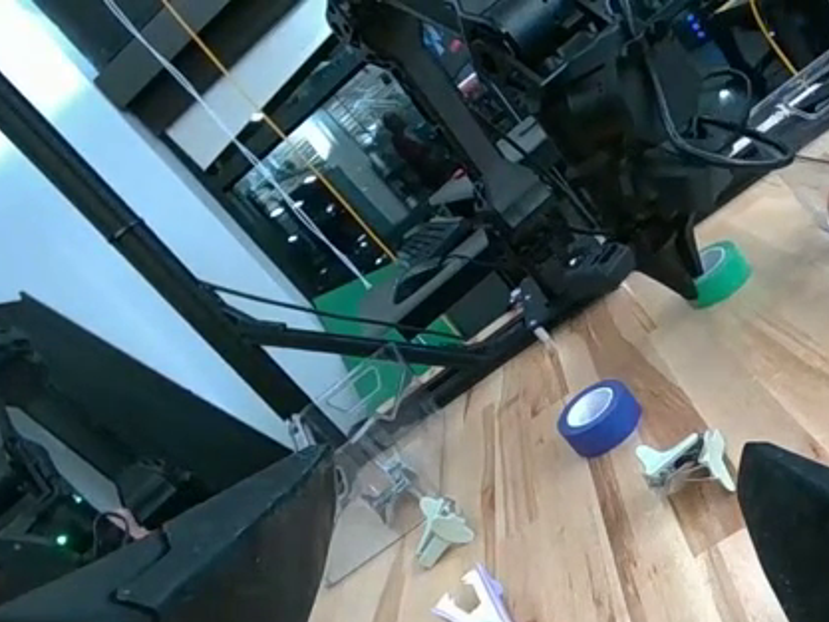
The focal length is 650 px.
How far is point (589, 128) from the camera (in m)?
0.440
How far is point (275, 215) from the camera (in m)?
3.567
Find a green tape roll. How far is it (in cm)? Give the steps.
Location: (724, 277)
Edge pixels: (719, 302), (728, 241)
Apparent size = √((728 - 719)² + (302 - 241)²) = 62 px
Actual size ≈ 5.5 cm
Distance = focal length · actual size / apparent size = 650 · 5.5 / 62 = 57.7 cm
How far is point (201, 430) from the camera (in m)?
3.104
